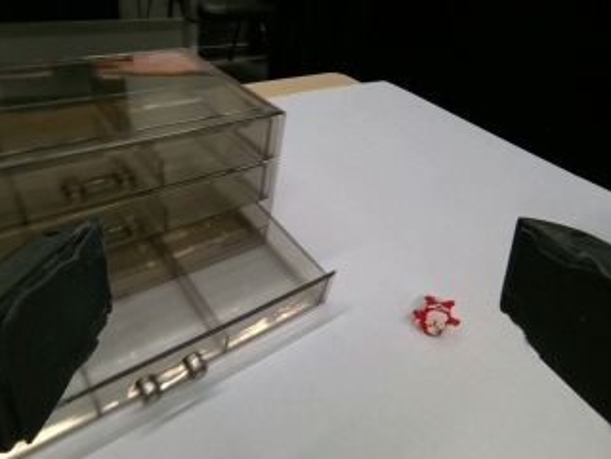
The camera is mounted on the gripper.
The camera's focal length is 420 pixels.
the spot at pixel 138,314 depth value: 0.245 m
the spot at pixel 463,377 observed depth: 0.254 m
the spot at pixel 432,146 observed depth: 0.499 m
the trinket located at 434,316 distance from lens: 0.270 m
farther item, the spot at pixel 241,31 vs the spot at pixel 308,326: The spot at pixel 241,31
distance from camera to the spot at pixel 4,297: 0.059 m
